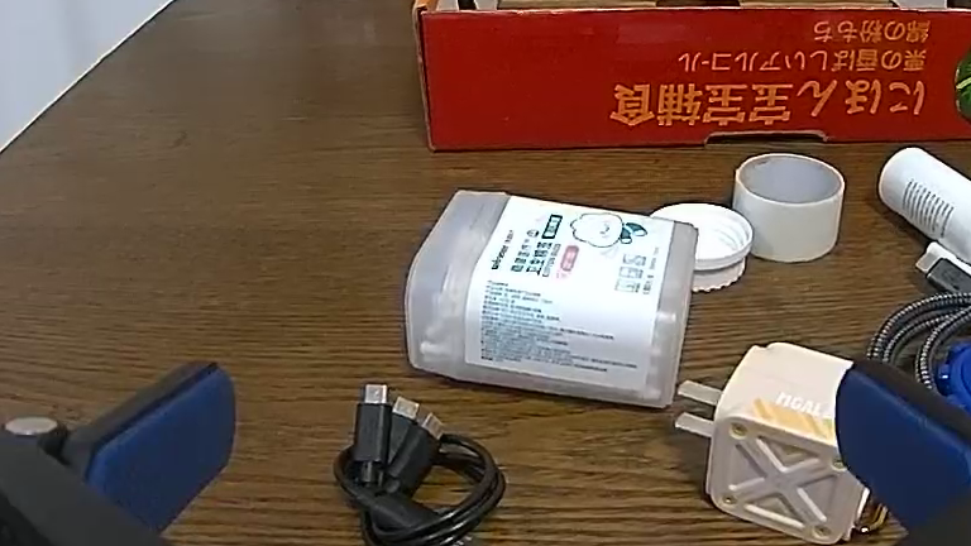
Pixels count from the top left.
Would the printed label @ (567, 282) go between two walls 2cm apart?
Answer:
No
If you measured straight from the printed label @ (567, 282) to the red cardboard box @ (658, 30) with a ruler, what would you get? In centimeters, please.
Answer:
17.8cm
